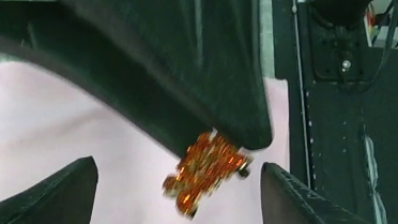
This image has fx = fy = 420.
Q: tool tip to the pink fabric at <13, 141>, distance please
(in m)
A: Around 0.358 meters.
